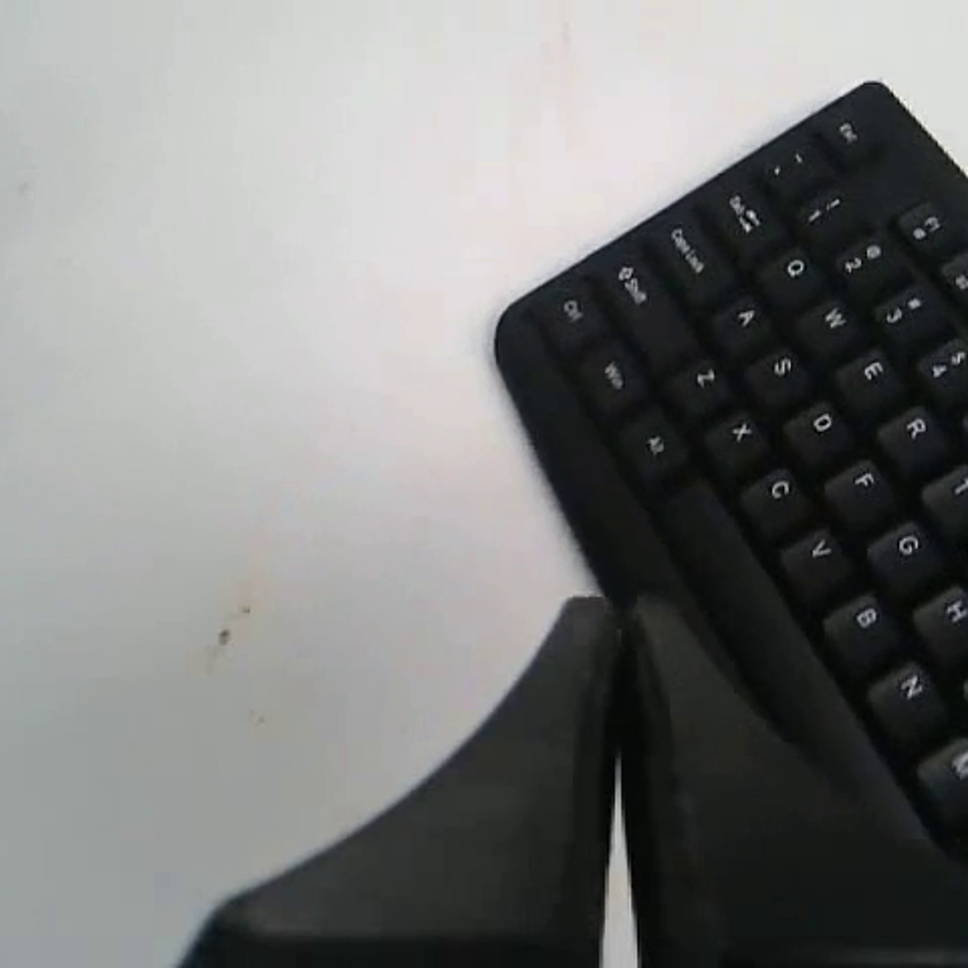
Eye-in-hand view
The gripper needs to line up with the keyboard at <831, 422>; what side-to-side move does that take?
Options: 6.0 centimeters right | 6.0 centimeters left
6.0 centimeters right
Depth estimate for the keyboard at <831, 422>, please.
Options: 8.7 centimeters | 26.1 centimeters | 15.1 centimeters
26.1 centimeters
